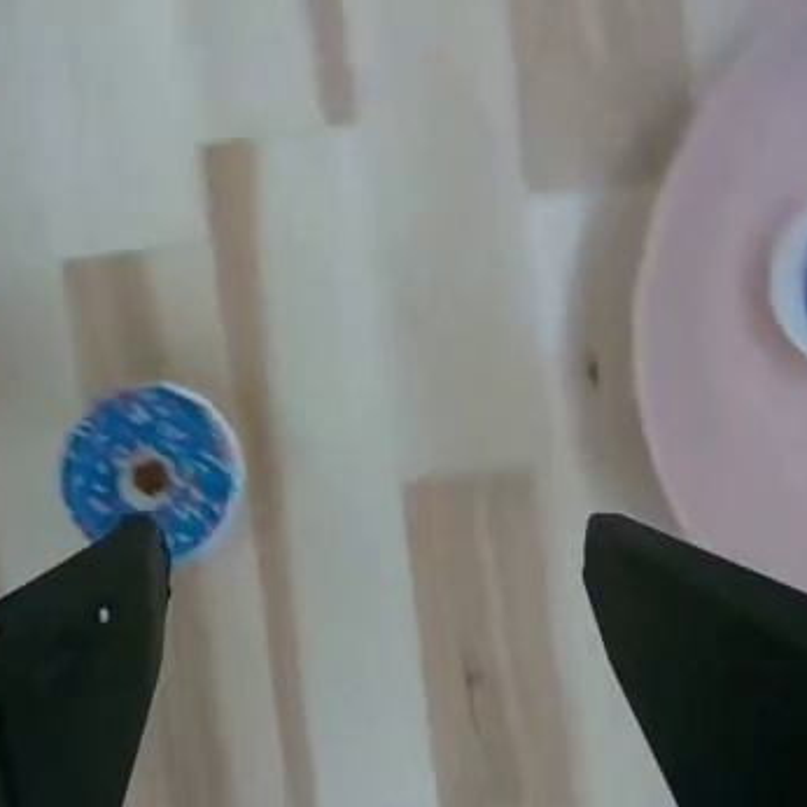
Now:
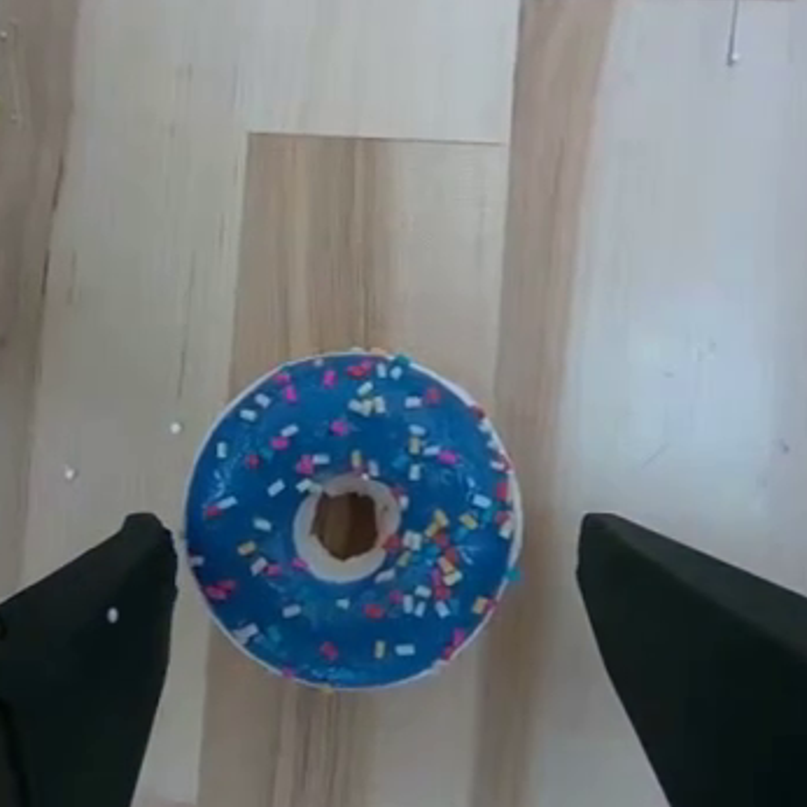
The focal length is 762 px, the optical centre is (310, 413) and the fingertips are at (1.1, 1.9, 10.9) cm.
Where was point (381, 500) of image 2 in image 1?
[172, 458]
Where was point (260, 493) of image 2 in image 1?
[96, 473]
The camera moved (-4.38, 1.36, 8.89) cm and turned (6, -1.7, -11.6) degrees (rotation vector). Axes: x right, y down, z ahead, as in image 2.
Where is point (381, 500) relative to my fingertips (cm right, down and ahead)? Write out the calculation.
In image 1: (172, 458)
Lens distortion: small
With the camera's turn undone = (172, 458) rotated by (-6, 1.7, 11.6) degrees = (180, 511)
Shift in x = 180 - 381 = -201 px
Pixels from centre = 180 - 310 = -130 px
Depth = (focal length * move right - pixels from centre * move ahead) / shift = (762 * (-4.38) - (-130) * 8.89) / (-201) = (-3337.56 - (-1155.7)) / (-201) = -2181.86 / (-201) = 10.9 cm
Right of the camera = (x - centre x) * depth / focal length = (381 - 310) * 10.9 / 762 = 1.0 cm
Down from the camera = (y - centre y) * depth / focal length = (500 - 413) * 10.9 / 762 = 1.2 cm
Offset = (right, down, depth) - fingertips = (1.0, 1.2, 10.9) - (1.1, 1.9, 10.9) = (-0.1, -0.7, 0.0) cm
If I closed now, would that point be between the fingertips? yes
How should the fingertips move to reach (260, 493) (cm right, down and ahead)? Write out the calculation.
In image 1: (96, 473)
Lens distortion: small
With the camera's turn undone = (96, 473) rotated by (-6, 1.7, 11.6) degrees = (102, 510)
Shift in x = 102 - 260 = -158 px
Pixels from centre = 102 - 310 = -208 px
Depth = (focal length * move right - pixels from centre * move ahead) / shift = (762 * (-4.38) - (-208) * 8.89) / (-158) = (-3337.56 - (-1849.12)) / (-158) = -1488.44 / (-158) = 9.4 cm
Right of the camera = (x - centre x) * depth / focal length = (260 - 310) * 9.4 / 762 = -0.6 cm
Down from the camera = (y - centre y) * depth / focal length = (493 - 413) * 9.4 / 762 = 1.0 cm
Offset = (right, down, depth) - fingertips = (-0.6, 1.0, 9.4) - (1.1, 1.9, 10.9) = (-1.7, -0.9, -1.5) cm
If I closed now, would that point be between the fingertips? maybe
